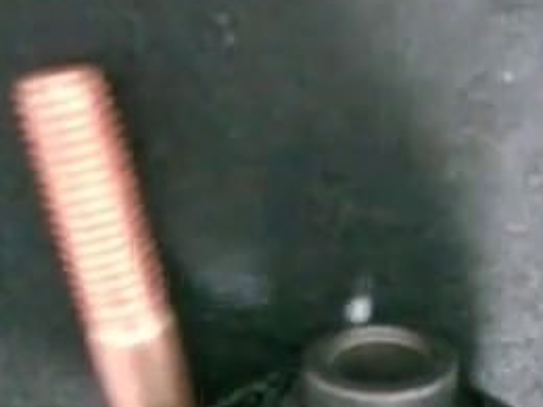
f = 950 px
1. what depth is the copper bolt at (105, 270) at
Roughly 12.8 cm
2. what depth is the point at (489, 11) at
Roughly 11.4 cm
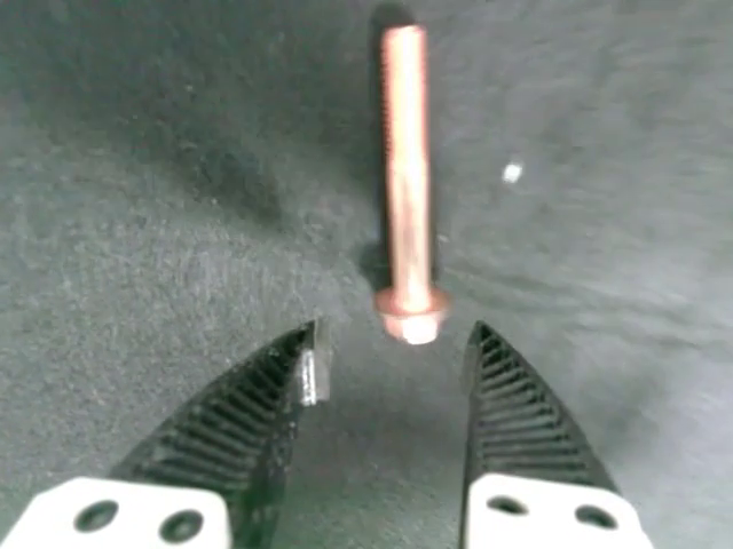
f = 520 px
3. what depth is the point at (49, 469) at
Roughly 18.3 cm
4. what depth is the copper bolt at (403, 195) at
Roughly 12.1 cm
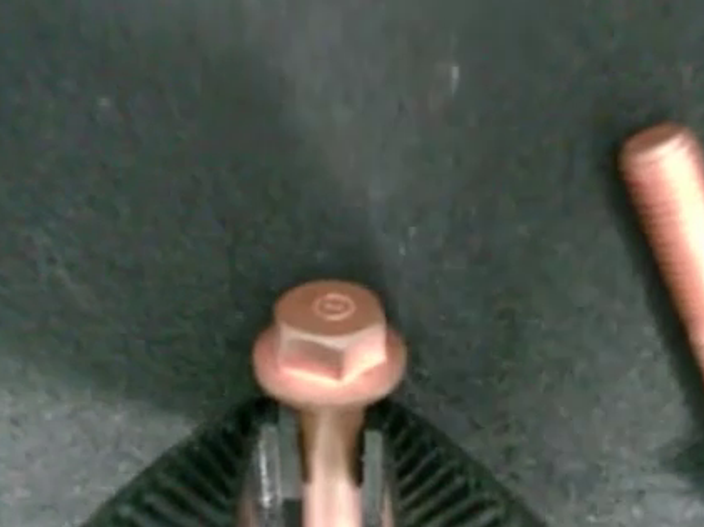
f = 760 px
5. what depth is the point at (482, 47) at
Roughly 9.9 cm
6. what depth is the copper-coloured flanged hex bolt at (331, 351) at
Roughly 10.2 cm
